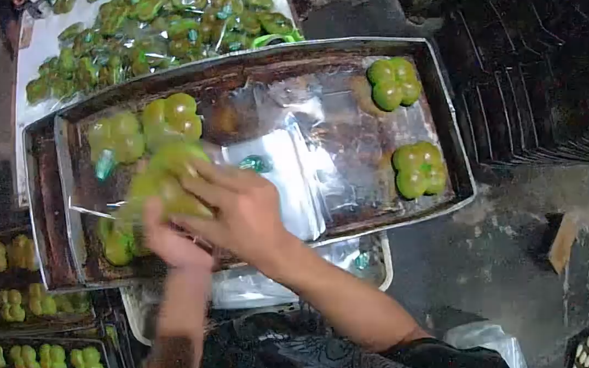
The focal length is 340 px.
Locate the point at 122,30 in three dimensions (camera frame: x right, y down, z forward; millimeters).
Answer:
(-555, -544, 957)

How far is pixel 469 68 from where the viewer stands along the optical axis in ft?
4.52

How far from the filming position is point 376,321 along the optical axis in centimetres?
32.2

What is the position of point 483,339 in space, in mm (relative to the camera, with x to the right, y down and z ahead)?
(832, 610, 1153)

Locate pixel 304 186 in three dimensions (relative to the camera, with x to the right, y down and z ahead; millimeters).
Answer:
(20, 5, 638)

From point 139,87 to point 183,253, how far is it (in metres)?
0.45

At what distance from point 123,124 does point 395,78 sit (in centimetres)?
58.3

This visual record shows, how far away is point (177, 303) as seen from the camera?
34.1 centimetres

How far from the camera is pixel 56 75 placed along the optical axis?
102.3 centimetres

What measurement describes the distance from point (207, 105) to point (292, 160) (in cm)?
20.0

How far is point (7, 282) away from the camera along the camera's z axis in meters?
0.83

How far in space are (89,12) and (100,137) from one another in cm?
94.3

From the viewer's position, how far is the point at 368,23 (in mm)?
1666

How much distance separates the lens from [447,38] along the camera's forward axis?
1405 millimetres

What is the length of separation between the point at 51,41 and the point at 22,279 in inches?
39.06

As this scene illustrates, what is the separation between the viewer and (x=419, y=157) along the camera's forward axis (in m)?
0.68

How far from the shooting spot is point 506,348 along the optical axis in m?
1.10
